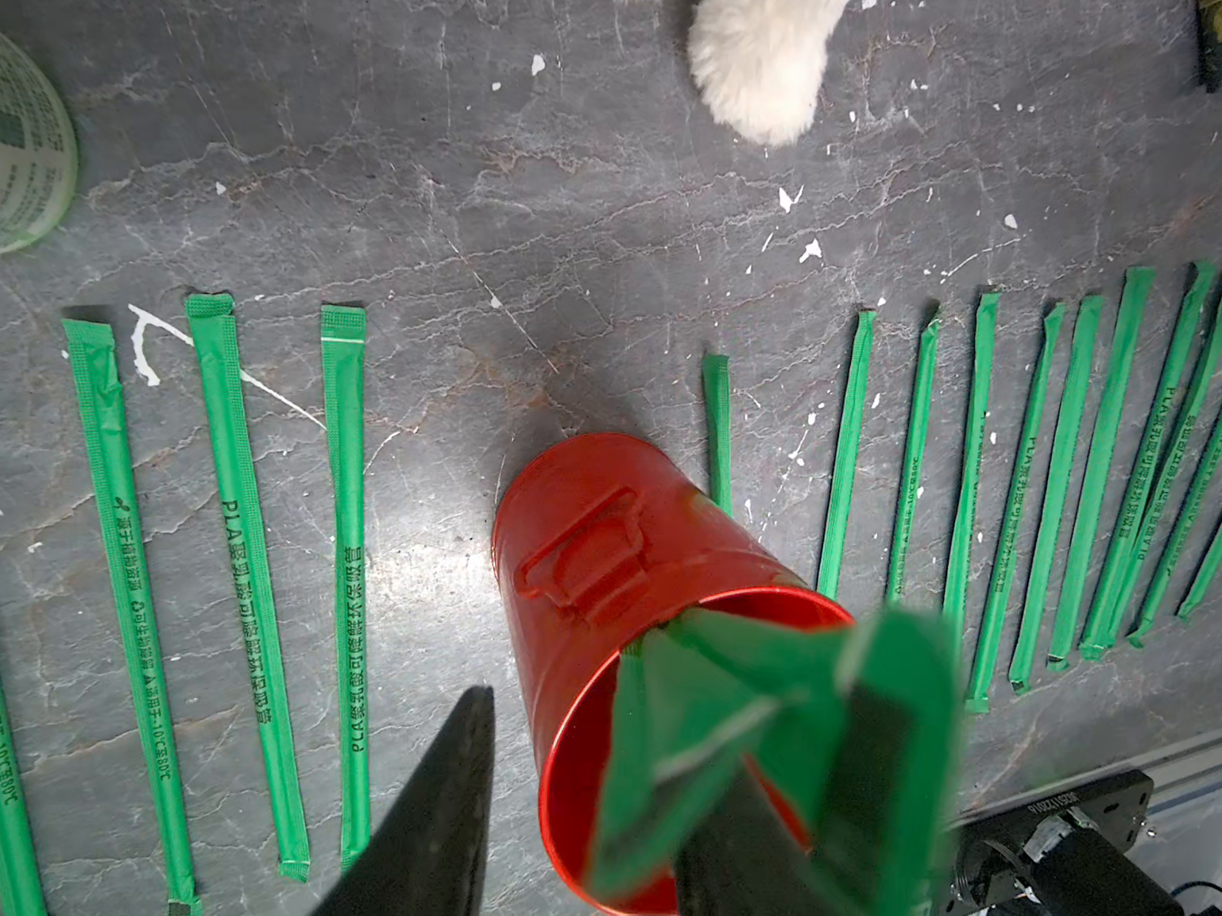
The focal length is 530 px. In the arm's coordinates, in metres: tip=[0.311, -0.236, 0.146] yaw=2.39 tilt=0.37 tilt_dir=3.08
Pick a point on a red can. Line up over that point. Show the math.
Red can: at (615, 546)
Spot straight below the gripper: (488, 476)
Error right in the picture: about 0.026 m
Error up in the picture: about 0.005 m, ignoring height (the point only appears below the landing spot because of the viewpoint)
Picture right, in the arm's axes = (cos(yaw), sin(yaw)) = (cos(2.39), sin(2.39)) = (-0.731, 0.683)
Picture up, in the arm's axes = (-sin(yaw), cos(yaw)) = (-0.683, -0.731)
Move = error right * picture right + error up * picture up = 0.026 * (-0.731, 0.683) + 0.005 * (-0.683, -0.731) = (-0.022, 0.014) m
New position = tip + move = (0.311, -0.236) + (-0.022, 0.014) = (0.289, -0.222) m
Distance to move = sqrt((-0.022)^2 + 0.014^2) = 0.026 m
Lined up to begin with (within 0.02 m)? 0.026 >= 0.02, so no
